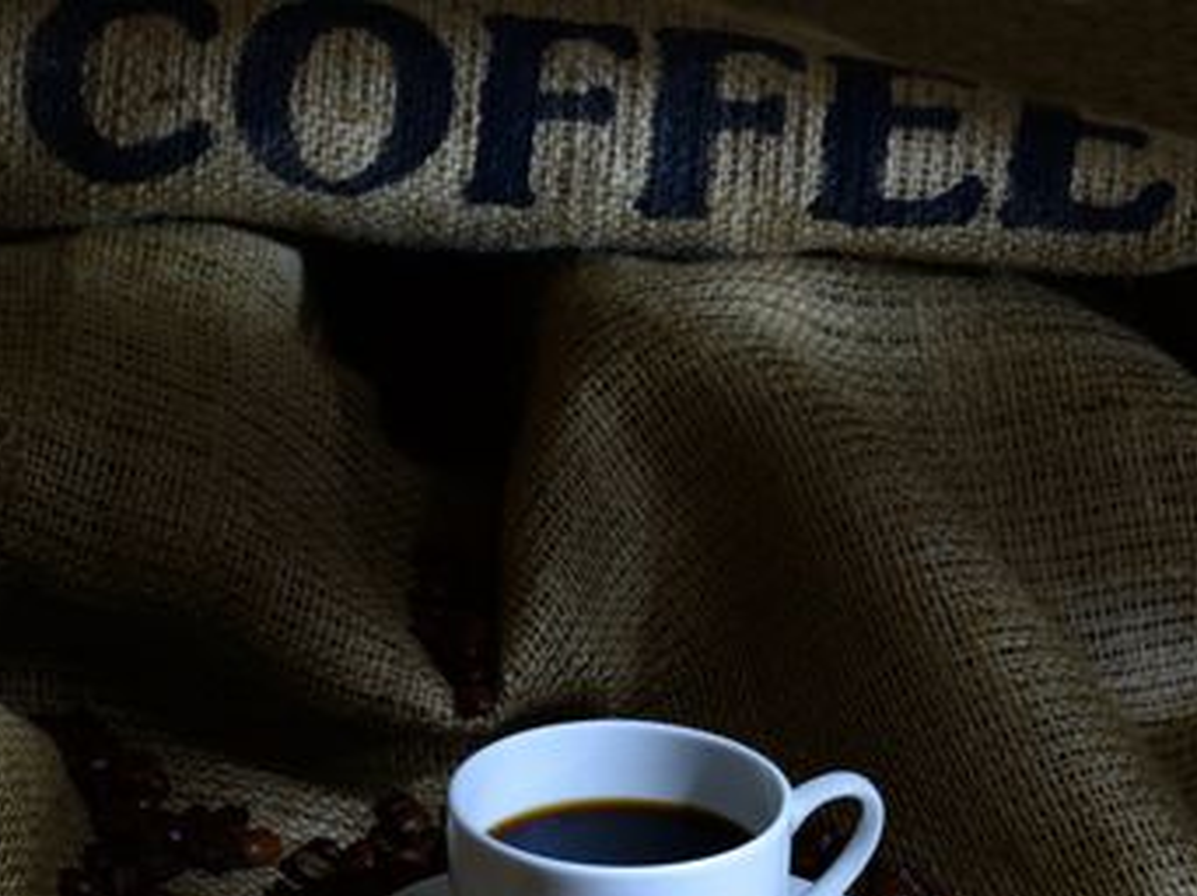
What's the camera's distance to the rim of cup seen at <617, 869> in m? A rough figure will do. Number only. 0.99
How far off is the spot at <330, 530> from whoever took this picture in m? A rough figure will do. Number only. 1.16
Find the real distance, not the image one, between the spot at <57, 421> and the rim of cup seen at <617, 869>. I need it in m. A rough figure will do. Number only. 0.22
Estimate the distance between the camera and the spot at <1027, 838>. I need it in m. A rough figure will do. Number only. 1.09
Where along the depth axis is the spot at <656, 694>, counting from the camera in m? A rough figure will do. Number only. 1.16
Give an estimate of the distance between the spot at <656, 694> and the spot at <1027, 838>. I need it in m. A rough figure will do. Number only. 0.12
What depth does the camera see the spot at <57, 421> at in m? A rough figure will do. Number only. 1.14
